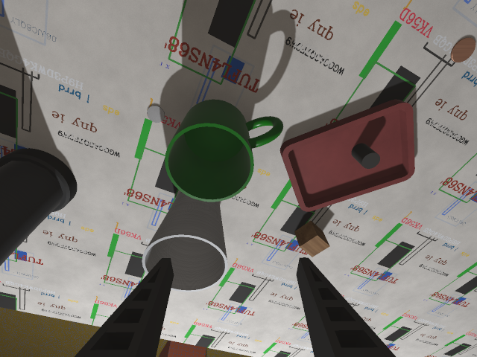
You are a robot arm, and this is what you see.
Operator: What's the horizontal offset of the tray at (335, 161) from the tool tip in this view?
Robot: 13.3 centimeters right
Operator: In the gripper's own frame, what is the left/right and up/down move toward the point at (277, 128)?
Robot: 4.0 centimeters right; 3.2 centimeters up
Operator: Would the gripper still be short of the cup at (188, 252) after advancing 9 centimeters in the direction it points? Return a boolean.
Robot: True
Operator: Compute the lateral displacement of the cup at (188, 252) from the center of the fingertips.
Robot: 6.3 centimeters left
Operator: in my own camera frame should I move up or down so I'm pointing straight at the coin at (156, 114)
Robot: Up
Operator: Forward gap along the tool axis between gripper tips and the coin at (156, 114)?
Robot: About 19.7 centimeters
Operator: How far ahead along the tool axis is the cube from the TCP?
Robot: About 17.1 centimeters
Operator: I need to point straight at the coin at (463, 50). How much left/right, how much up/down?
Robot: 24.4 centimeters right; 9.5 centimeters up
